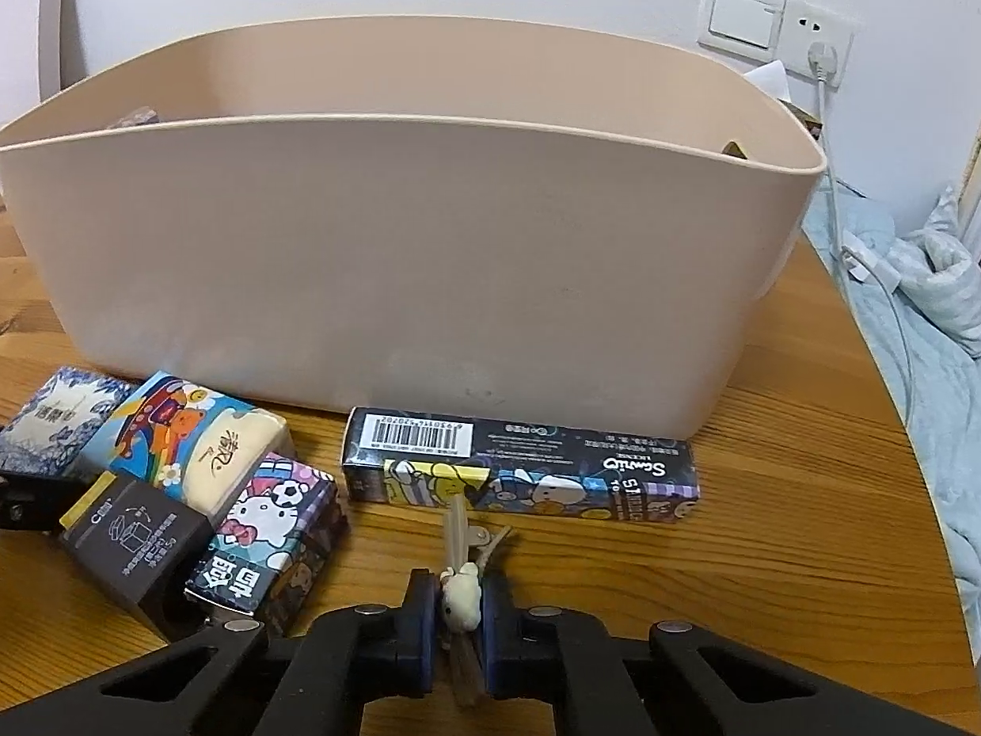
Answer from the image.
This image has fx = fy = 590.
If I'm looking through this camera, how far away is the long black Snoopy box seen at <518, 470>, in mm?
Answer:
178 mm
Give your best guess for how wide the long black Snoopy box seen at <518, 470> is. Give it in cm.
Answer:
3 cm
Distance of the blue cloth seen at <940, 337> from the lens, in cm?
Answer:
40 cm
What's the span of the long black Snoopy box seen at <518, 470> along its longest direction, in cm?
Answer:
11 cm
